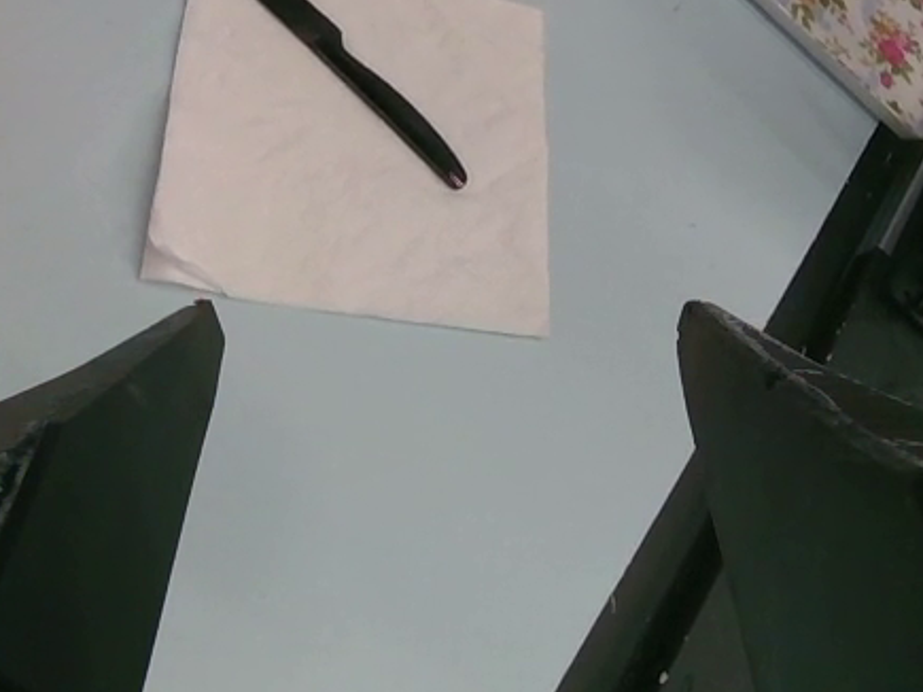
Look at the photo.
- In the camera's view, which way, left or right, should the black knife located at (308, 24) be pushed to move it toward the gripper?
= right
- Facing the same way as the lens, would the black knife located at (308, 24) be off to your left or right?
= left
